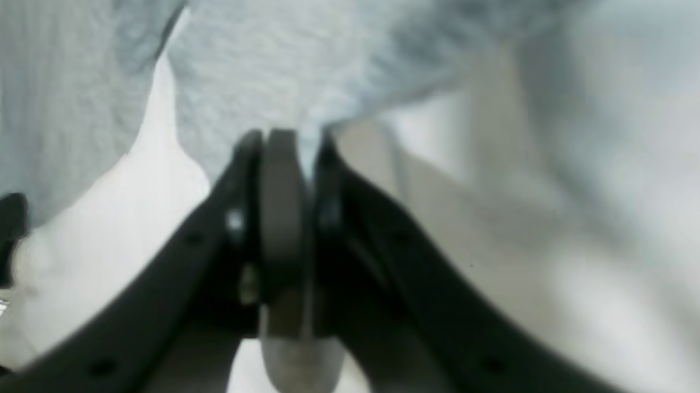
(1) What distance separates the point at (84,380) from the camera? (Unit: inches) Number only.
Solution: 2.1
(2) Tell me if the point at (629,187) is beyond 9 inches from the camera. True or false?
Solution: false
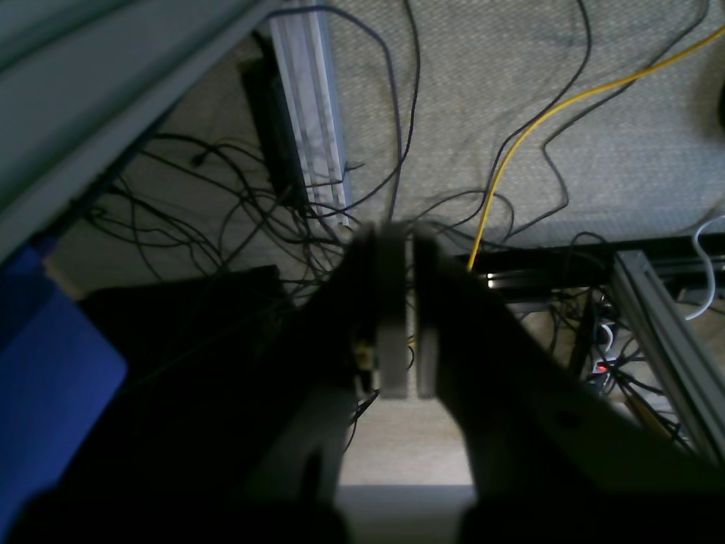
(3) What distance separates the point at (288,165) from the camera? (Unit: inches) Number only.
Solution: 22.6
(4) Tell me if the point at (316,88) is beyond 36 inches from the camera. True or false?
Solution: false
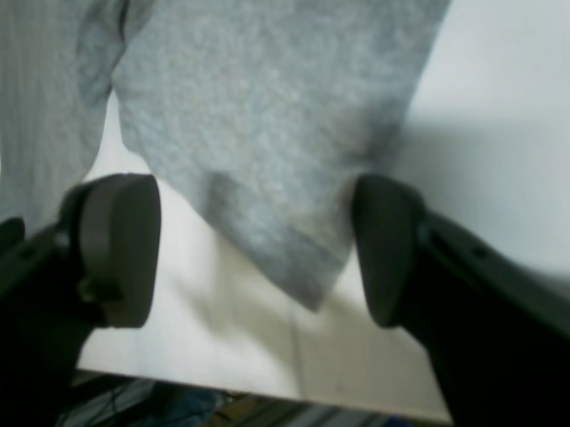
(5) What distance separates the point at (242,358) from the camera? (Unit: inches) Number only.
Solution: 6.8
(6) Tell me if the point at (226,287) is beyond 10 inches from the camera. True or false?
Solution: false
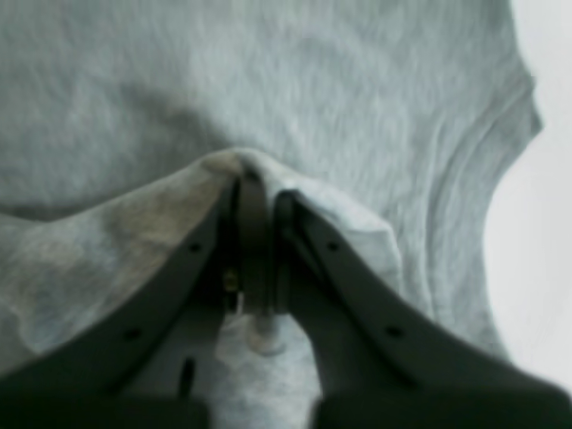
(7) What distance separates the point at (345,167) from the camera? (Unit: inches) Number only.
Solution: 7.0
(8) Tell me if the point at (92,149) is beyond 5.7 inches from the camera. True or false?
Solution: true
